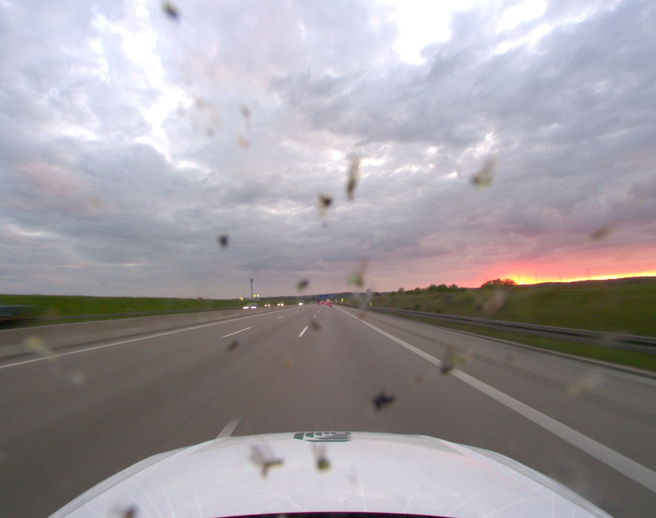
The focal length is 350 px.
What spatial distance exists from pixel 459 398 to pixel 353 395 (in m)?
1.61

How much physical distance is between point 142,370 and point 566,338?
10.7 m

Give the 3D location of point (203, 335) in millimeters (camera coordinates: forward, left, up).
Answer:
(16182, 5925, -3577)

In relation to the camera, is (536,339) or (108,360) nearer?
(108,360)

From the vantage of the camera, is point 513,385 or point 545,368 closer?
point 513,385

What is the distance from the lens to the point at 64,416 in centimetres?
449

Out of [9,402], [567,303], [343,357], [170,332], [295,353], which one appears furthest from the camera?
[170,332]

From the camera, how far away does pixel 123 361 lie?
8.96m

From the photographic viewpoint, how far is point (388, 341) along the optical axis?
12.6 metres

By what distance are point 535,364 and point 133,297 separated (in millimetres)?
68038

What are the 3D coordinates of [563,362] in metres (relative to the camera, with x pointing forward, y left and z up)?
(7.95, -5.33, -2.33)

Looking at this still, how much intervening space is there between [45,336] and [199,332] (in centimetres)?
687

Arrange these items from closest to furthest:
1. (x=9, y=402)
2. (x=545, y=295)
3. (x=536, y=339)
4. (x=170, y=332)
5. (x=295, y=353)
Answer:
1. (x=9, y=402)
2. (x=295, y=353)
3. (x=536, y=339)
4. (x=545, y=295)
5. (x=170, y=332)

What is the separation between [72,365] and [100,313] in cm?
4668

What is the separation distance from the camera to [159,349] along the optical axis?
37.1ft

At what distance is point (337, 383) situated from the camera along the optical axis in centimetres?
615

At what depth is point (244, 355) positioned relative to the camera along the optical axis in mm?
9641

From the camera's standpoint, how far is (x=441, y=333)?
15.2 metres

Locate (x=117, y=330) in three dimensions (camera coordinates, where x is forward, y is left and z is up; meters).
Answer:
(15.66, 9.70, -3.25)

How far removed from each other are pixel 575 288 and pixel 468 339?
232 inches

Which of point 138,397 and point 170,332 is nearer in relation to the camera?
point 138,397

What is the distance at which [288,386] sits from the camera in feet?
19.6

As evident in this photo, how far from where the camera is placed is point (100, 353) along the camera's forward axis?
10599 millimetres
